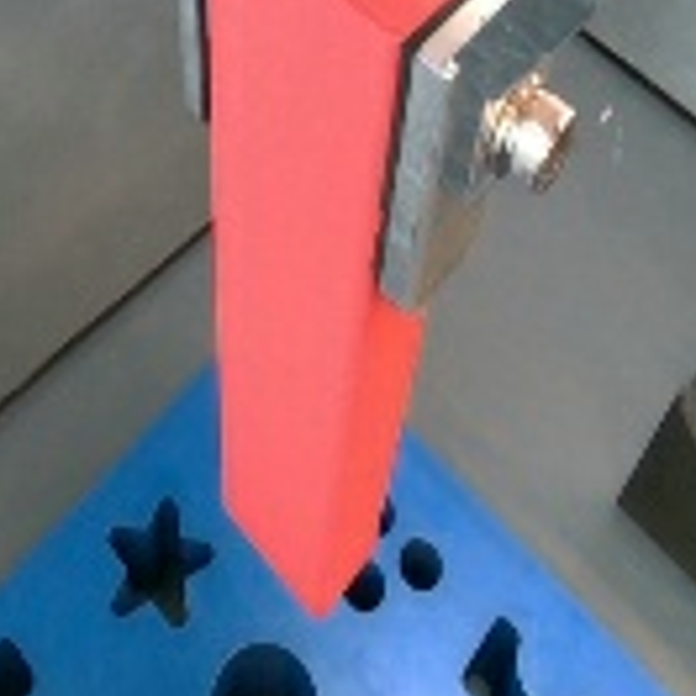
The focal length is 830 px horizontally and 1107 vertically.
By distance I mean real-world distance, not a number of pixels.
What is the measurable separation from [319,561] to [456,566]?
0.528ft

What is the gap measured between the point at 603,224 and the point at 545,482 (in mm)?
155

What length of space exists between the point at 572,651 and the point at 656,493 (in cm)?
10.1

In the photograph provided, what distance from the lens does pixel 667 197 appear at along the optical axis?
553 mm

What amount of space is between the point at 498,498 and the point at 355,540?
22.8cm

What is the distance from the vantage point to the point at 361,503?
208mm

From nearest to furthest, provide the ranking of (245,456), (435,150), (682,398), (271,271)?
(435,150) < (271,271) < (245,456) < (682,398)

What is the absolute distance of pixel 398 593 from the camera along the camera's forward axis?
1.154ft

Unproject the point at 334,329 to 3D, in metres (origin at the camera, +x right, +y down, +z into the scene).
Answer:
(-0.003, -0.003, 0.155)

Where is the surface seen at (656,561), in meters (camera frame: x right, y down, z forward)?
(0.153, 0.080, 0.430)

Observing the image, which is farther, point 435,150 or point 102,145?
point 102,145

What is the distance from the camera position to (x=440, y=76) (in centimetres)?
11.0

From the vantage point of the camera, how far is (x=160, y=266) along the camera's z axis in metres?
0.480

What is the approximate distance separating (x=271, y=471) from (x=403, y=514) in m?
0.173

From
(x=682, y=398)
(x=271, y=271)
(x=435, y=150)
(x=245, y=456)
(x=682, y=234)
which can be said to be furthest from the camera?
(x=682, y=234)

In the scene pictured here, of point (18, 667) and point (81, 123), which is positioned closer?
point (18, 667)

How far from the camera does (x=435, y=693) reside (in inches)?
13.18

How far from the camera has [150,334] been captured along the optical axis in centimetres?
45.7

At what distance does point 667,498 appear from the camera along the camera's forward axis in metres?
0.416

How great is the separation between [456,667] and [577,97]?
35.8 centimetres

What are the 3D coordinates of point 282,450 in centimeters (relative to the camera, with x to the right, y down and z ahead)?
(-1.6, 1.8, 19.5)

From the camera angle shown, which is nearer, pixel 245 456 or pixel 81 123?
pixel 245 456

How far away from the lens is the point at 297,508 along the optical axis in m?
0.205
